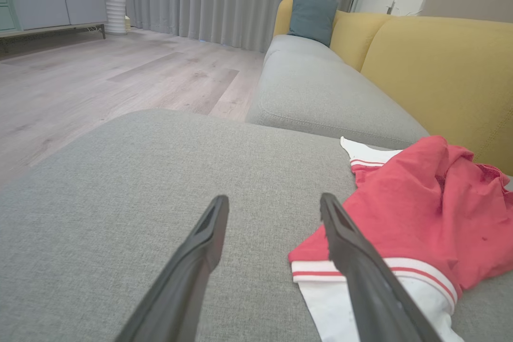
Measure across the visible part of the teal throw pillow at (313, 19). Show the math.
Real size ≈ 42.2 cm
Edges: (292, 15), (332, 23)
Size in the image = √((332 - 292)² + (23 - 15)²) = 41 px
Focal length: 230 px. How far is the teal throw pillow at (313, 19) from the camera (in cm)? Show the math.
Depth = focal length · real size / size in the image = 230 · 42.2 / 41 = 236.7 cm
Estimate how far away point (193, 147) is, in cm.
32.6
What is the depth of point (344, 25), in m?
2.02
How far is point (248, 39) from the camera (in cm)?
325.9
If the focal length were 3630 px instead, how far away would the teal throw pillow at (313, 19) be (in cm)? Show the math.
Depth = focal length · real size / size in the image = 3630 · 42.2 / 41 = 3736.2 cm
